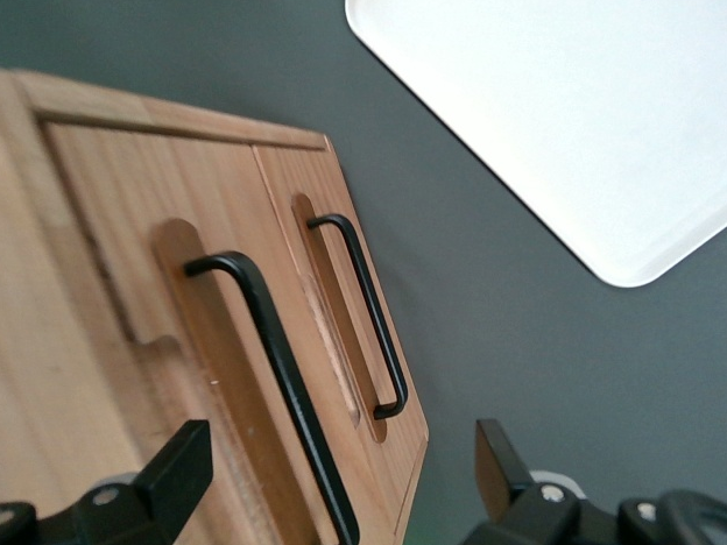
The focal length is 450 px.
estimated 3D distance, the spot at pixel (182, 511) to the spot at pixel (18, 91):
15.3 cm.
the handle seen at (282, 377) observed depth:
20.3 cm.
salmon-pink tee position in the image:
No salmon-pink tee in this image.
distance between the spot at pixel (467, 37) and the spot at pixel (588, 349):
31.2 cm.
